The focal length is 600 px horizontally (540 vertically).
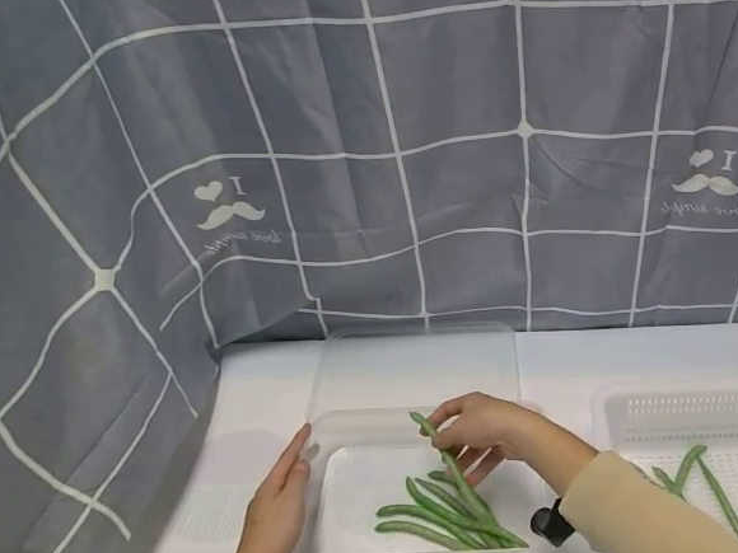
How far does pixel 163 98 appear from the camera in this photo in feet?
2.245

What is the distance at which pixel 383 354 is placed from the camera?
923 millimetres

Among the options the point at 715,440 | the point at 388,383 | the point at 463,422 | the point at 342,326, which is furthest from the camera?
the point at 342,326

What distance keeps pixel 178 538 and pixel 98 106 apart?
20.60 inches

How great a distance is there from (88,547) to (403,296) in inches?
17.96

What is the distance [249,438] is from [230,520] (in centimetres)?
12.2

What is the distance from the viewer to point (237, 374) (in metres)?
0.952

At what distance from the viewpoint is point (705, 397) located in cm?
65.5

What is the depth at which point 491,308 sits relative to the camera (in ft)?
2.916

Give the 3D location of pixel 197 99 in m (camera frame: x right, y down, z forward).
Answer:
(-0.183, -0.216, 0.698)

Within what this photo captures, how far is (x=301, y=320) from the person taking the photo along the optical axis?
933 millimetres

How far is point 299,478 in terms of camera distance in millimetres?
691

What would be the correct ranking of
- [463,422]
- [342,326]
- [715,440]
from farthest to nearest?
[342,326] > [715,440] > [463,422]

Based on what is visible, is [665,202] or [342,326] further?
[342,326]

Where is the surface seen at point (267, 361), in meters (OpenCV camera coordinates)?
(-0.143, 0.137, 0.956)

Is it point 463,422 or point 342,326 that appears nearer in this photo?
point 463,422

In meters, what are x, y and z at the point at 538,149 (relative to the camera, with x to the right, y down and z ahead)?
(0.201, -0.170, 0.695)

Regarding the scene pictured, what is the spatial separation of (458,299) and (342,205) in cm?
24.9

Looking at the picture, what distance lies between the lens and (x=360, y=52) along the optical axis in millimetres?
616

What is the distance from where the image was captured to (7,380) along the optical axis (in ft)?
1.753

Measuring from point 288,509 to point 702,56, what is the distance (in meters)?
0.672

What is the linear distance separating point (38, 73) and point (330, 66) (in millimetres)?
250
